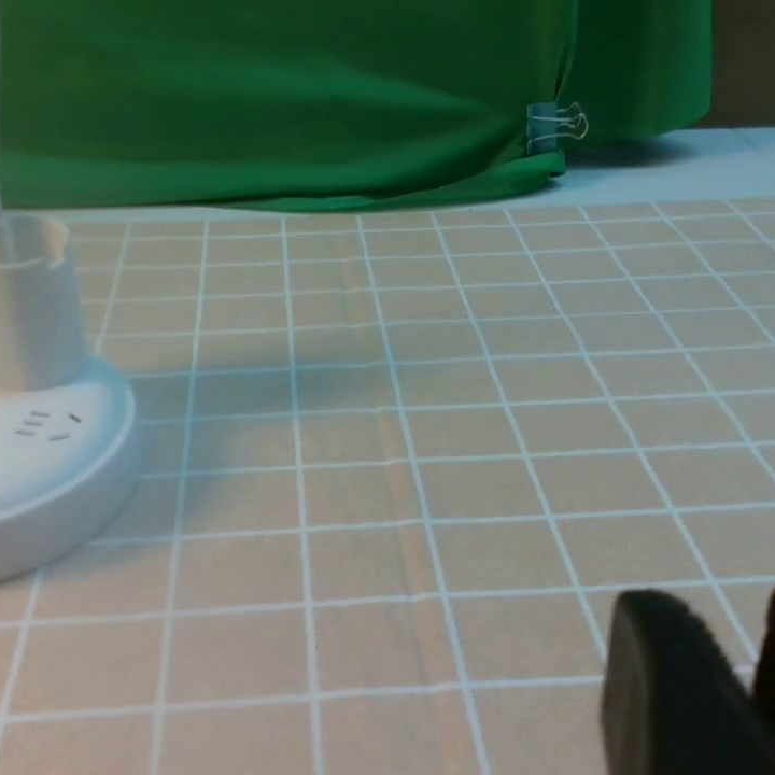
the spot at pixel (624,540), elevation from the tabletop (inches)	0
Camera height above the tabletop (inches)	10
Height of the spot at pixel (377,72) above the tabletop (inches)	3
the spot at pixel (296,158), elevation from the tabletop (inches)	1
